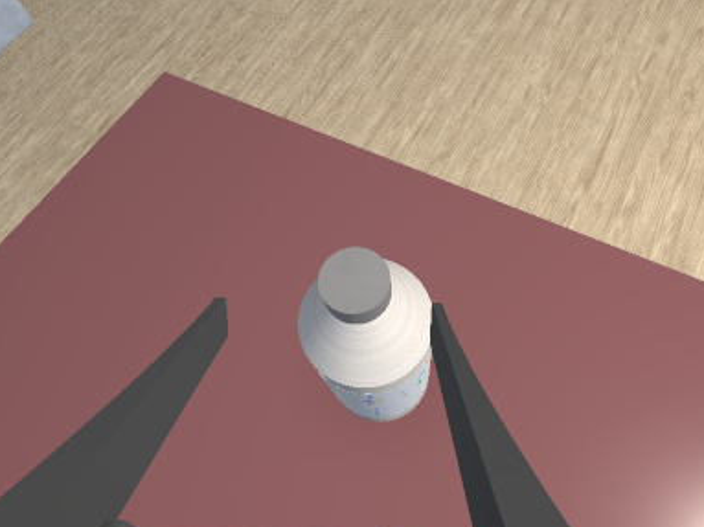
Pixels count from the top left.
How far is the bottle at (366, 340) from me, looking through this camera (inches)?
=> 8.4 inches
What distance separates point (21, 125) from the camera (inches)?
=> 60.7 inches
Of the two, point (339, 469) and point (337, 158), which is closest to the camera?
=> Point (339, 469)
Depth ordering question: point (324, 221) in front of point (451, 507) relative to the camera? Write 1 for yes and 0 for no.
=> 0
What distance is point (302, 245) from the camera at (inches)?
=> 15.5 inches
